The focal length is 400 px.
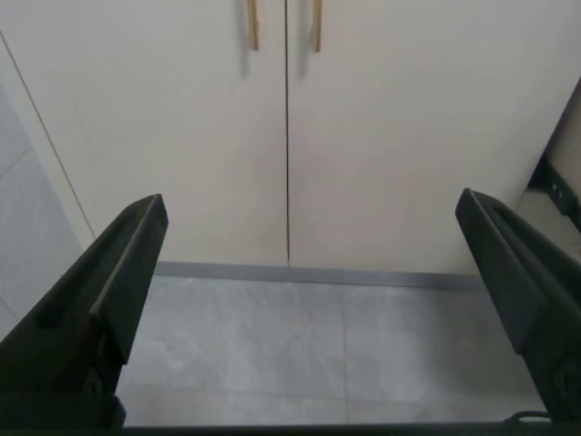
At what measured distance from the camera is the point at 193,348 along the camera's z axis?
0.857 meters

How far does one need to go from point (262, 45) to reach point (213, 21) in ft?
0.234

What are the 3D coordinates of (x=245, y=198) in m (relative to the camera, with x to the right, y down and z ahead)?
(-0.086, -0.038, 0.745)

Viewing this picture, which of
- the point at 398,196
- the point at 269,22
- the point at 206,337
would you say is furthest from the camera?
the point at 206,337

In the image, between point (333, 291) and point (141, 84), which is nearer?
point (141, 84)

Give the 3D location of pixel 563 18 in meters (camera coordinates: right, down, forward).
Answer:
(0.352, -0.257, 0.512)

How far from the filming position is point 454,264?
2.777 ft

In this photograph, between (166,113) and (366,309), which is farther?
(366,309)

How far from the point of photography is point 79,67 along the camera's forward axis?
58.0 cm

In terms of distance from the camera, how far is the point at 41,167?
704 mm

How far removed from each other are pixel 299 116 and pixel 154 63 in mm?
229

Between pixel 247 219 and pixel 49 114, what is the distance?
1.255 feet

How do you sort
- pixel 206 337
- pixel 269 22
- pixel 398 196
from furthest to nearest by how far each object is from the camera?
pixel 206 337, pixel 398 196, pixel 269 22

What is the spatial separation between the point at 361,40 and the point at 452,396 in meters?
0.677

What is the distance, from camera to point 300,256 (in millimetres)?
850

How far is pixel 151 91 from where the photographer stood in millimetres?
603

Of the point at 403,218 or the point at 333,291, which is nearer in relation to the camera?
the point at 403,218

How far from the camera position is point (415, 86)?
58.3 centimetres

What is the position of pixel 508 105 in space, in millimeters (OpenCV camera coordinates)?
(328, -168, 595)

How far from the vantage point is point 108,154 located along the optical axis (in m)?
0.684

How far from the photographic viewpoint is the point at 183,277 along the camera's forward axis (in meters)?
1.002

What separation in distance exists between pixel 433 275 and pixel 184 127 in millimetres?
660

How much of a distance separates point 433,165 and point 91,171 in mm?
607
